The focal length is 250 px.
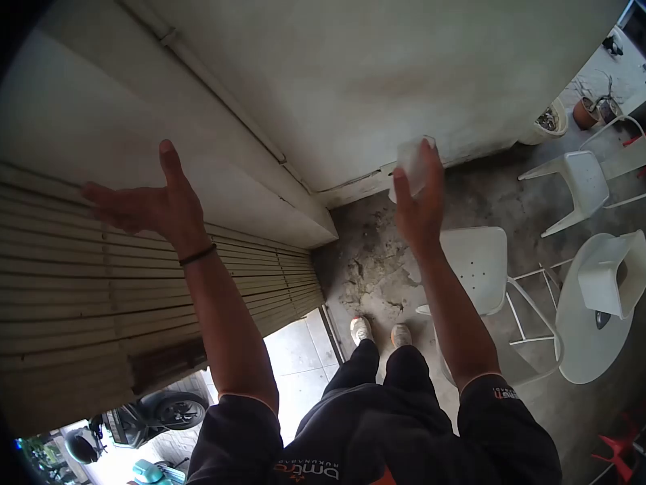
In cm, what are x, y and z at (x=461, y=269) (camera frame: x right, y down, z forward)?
(54.5, 10.5, 88.0)

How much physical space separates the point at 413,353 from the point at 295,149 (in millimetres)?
818

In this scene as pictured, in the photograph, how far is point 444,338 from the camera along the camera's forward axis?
337 millimetres

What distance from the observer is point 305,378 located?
1.405 meters

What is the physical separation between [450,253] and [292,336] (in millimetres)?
1023

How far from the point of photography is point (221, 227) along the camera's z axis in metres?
0.662

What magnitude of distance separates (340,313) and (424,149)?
1.213 metres

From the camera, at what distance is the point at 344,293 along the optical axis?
1.413m

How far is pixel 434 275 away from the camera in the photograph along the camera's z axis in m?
0.335

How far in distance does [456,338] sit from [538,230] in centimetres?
150.2

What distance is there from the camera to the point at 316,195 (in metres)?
1.154

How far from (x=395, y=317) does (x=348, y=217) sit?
64.4cm

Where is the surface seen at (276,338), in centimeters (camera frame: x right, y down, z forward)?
(-29.4, 59.1, 144.7)

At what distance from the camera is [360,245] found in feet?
4.713

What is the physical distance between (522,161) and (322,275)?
61.44 inches

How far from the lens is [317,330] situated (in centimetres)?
141.3

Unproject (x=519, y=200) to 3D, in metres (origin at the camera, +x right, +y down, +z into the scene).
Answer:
(1.260, -0.286, 1.229)

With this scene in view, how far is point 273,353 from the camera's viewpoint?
4.685 feet
